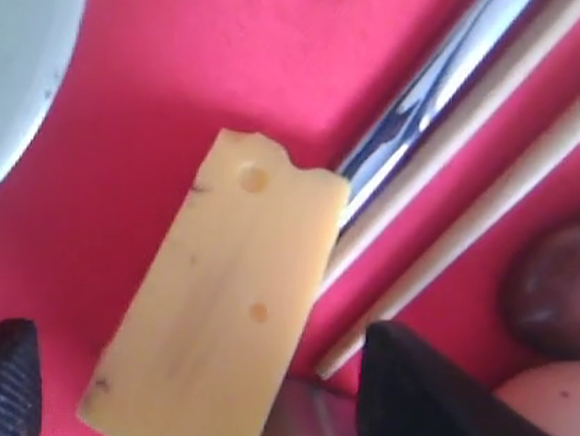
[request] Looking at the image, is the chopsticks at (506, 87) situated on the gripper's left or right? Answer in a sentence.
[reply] The chopsticks at (506, 87) lies to the gripper's right.
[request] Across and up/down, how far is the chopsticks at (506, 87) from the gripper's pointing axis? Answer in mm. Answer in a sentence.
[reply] In the tool frame, pointing the fingers straight at the chopsticks at (506, 87) calls for a shift of 66 mm to the right and 40 mm up.
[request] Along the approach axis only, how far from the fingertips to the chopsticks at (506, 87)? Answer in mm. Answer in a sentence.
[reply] Only counting the approach direction, the chopsticks at (506, 87) is forward of the fingertip plane by 46 mm.
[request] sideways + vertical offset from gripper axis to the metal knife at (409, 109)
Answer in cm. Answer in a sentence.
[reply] To line the gripper up with the metal knife at (409, 109) in its own frame, it should move 4.6 cm to the right and 3.5 cm up.
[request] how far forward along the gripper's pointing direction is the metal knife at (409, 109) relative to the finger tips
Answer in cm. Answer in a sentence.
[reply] Measured along the approach axis, the fingertips are short of the metal knife at (409, 109) by 4.6 cm.
